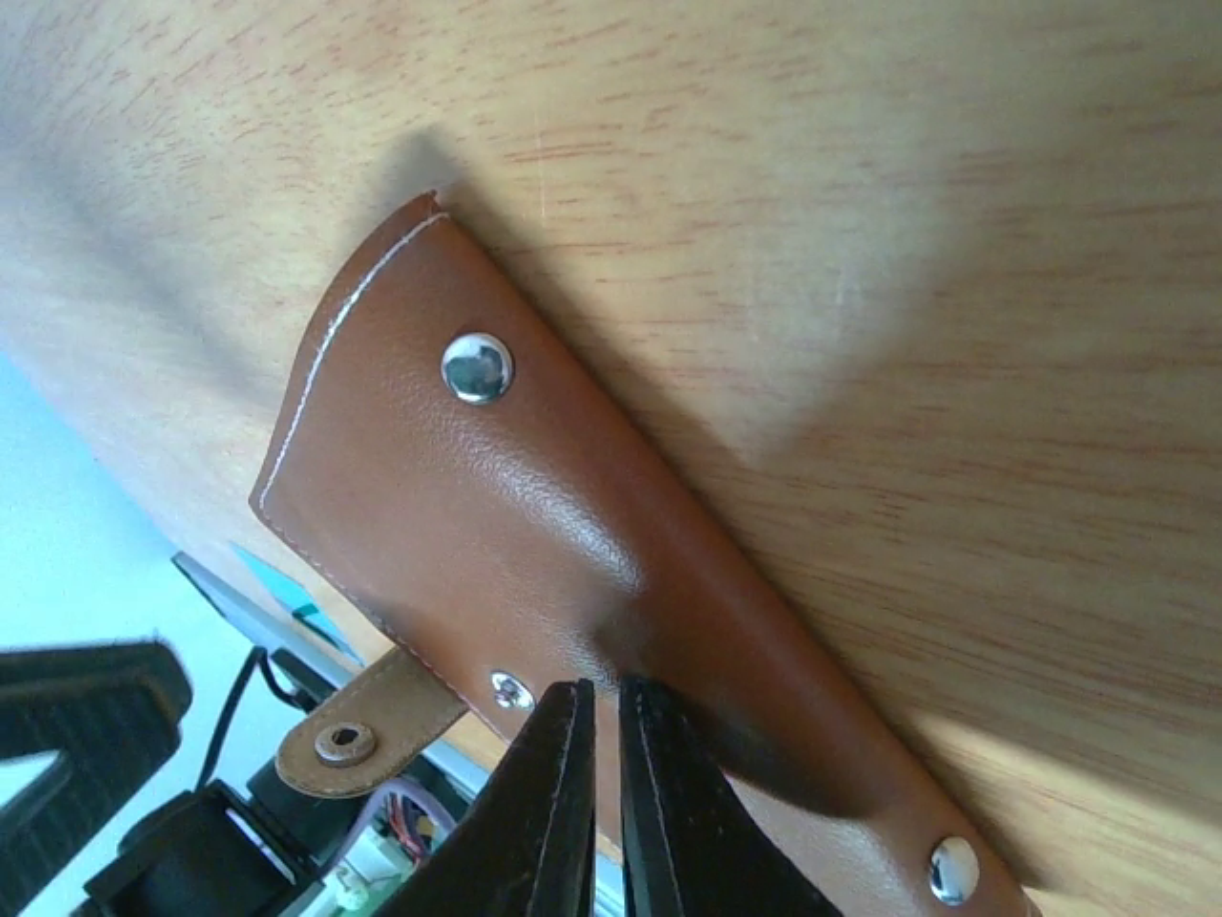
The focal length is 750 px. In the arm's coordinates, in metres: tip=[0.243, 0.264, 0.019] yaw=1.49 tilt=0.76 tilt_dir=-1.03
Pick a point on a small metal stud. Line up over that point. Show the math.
Small metal stud: pixel (478, 363)
Where the gripper would land: (618, 709)
Gap right in the image ≈ -0.020 m
Gap up in the image ≈ 0.046 m
Image right, in the arm's axes = (cos(yaw), sin(yaw)) = (cos(1.49), sin(1.49)) = (0.081, 0.997)
Image up, in the arm's axes = (-sin(yaw), cos(yaw)) = (-0.997, 0.081)
Move = gap right * image right + gap up * image up = -0.020 * (0.081, 0.997) + 0.046 * (-0.997, 0.081) = (-0.047, -0.016) m
Goal = tip + move = (0.243, 0.264) + (-0.047, -0.016) = (0.196, 0.248) m
Length of the move = sqrt((-0.047)^2 + (-0.016)^2) = 0.050 m
Lined up before moving (within 0.02 m)? 0.050 >= 0.02, so no
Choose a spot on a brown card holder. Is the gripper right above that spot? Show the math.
Brown card holder: pixel (516, 533)
Where the gripper would land: (618, 709)
Gap right in the image ≈ -0.015 m
Gap up in the image ≈ 0.025 m
Image right, in the arm's axes = (cos(yaw), sin(yaw)) = (cos(1.49), sin(1.49)) = (0.081, 0.997)
Image up, in the arm's axes = (-sin(yaw), cos(yaw)) = (-0.997, 0.081)
Move = gap right * image right + gap up * image up = -0.015 * (0.081, 0.997) + 0.025 * (-0.997, 0.081) = (-0.026, -0.013) m
Goal = tip + move = (0.243, 0.264) + (-0.026, -0.013) = (0.217, 0.251) m
Length of the move = sqrt((-0.026)^2 + (-0.013)^2) = 0.029 m
Lined up (within 0.02 m)? 0.029 >= 0.02, so no
